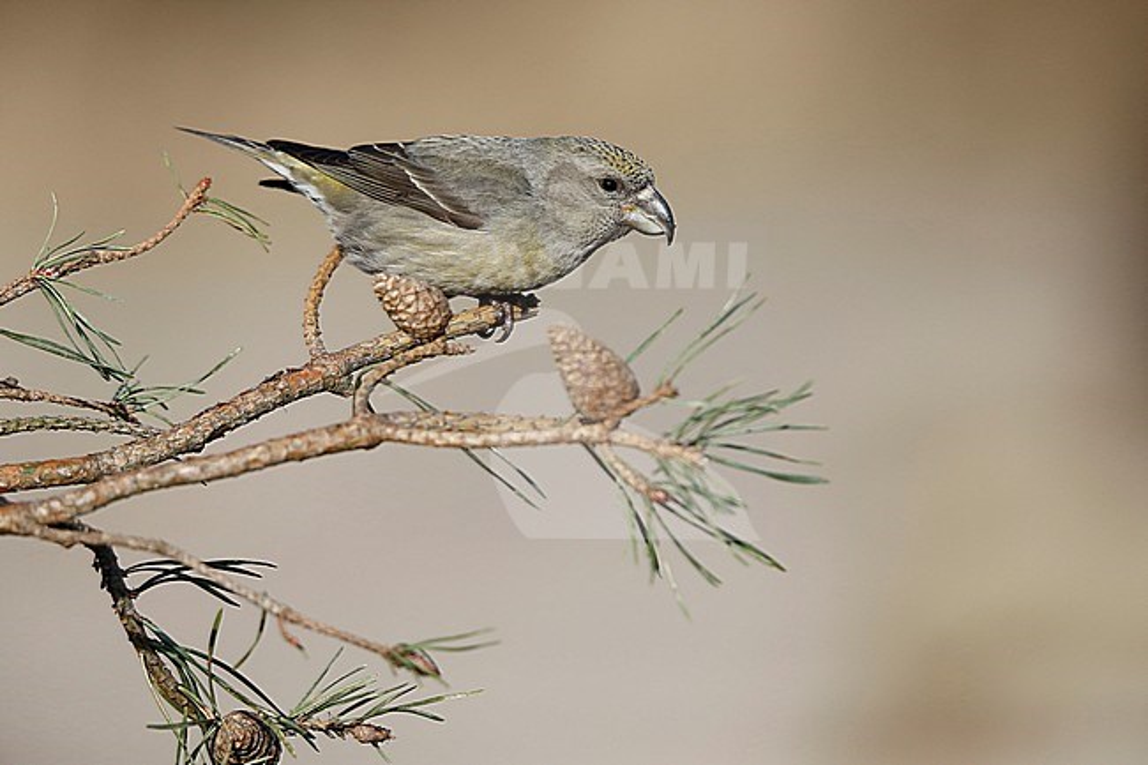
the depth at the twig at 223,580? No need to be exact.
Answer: About 59 cm
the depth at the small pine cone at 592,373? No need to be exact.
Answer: About 61 cm
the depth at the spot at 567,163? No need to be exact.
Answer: About 86 cm
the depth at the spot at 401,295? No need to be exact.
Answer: About 68 cm
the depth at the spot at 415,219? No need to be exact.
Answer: About 83 cm
